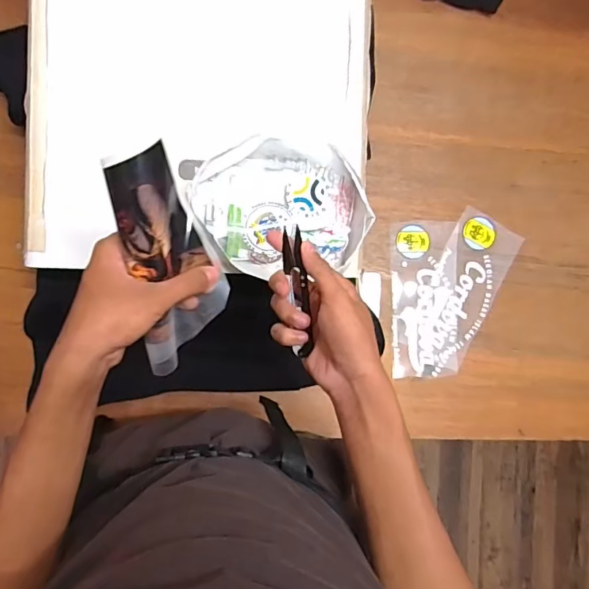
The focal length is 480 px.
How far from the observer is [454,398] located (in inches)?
31.09

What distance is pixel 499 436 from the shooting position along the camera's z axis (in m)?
0.78

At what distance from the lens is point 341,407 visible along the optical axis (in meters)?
0.42

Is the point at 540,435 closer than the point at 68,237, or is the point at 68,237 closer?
the point at 68,237

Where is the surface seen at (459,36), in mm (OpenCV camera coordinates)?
(263, -415, 816)

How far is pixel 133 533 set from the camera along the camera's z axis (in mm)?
294

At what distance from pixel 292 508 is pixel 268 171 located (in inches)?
14.53

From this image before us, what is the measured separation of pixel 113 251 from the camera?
37.6 centimetres

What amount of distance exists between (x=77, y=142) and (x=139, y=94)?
9.4 cm

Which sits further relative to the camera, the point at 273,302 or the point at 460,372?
the point at 460,372

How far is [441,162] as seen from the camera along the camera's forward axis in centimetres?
79.6

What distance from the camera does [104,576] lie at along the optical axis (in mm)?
261

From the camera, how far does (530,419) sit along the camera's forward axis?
0.81 m

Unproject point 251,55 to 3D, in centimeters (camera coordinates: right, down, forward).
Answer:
(-5.4, -28.9, 59.4)

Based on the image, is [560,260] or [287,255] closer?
[287,255]

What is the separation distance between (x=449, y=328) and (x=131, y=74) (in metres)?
0.59

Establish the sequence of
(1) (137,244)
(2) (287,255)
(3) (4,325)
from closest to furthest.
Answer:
(1) (137,244), (2) (287,255), (3) (4,325)

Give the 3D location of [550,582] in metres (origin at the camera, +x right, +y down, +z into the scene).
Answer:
(0.874, 0.992, 1.656)

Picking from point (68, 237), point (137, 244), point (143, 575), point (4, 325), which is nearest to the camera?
point (143, 575)

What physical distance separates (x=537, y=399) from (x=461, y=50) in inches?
22.99

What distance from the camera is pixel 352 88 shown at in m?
0.60

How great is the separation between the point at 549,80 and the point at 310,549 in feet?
2.81

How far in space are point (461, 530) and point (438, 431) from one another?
103.6cm
